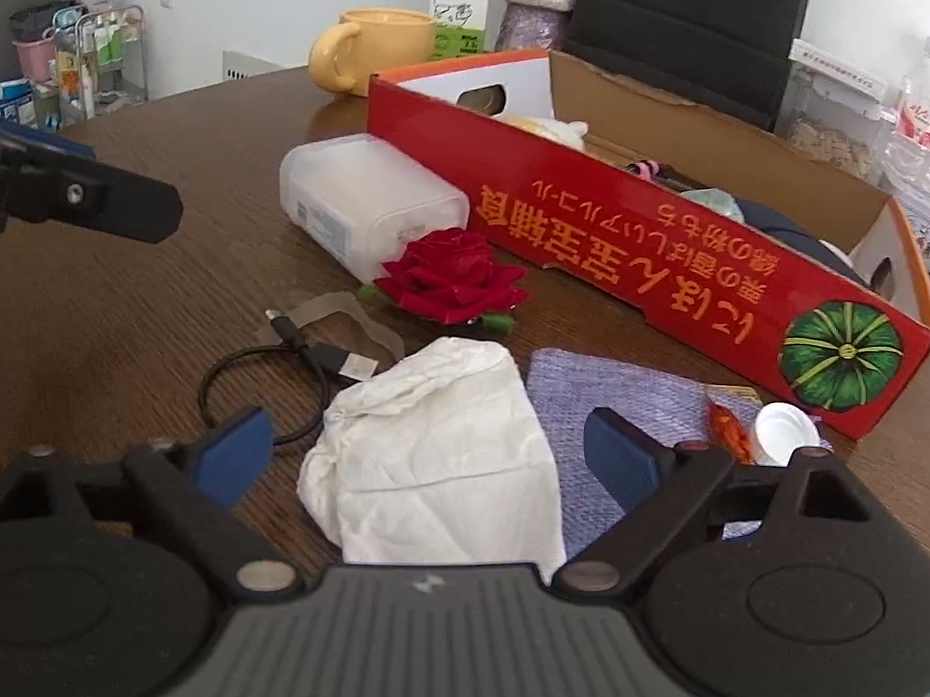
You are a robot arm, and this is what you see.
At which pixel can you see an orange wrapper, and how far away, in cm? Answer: x=727, y=431, 17.5 centimeters
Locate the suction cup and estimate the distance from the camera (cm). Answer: The camera can't see the suction cup from here.
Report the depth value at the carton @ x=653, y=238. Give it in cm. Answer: Roughly 23.5 centimeters from the viewpoint.
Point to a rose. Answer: x=453, y=279
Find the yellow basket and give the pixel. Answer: I can't spot any yellow basket.
